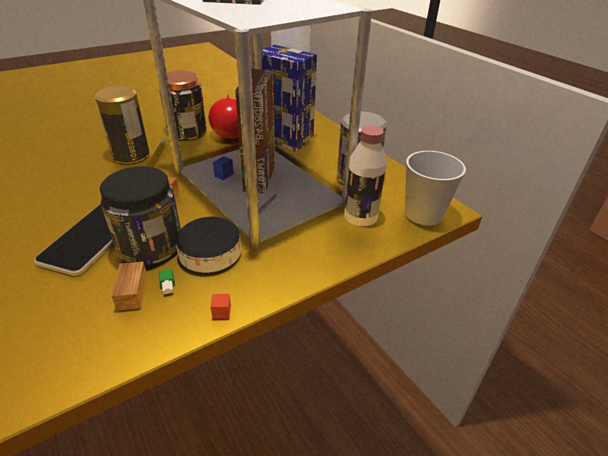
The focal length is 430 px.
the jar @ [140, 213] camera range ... 519 mm
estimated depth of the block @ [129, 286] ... 510 mm
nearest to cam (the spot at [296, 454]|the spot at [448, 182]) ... the spot at [448, 182]
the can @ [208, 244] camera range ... 557 mm
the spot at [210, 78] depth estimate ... 1129 mm
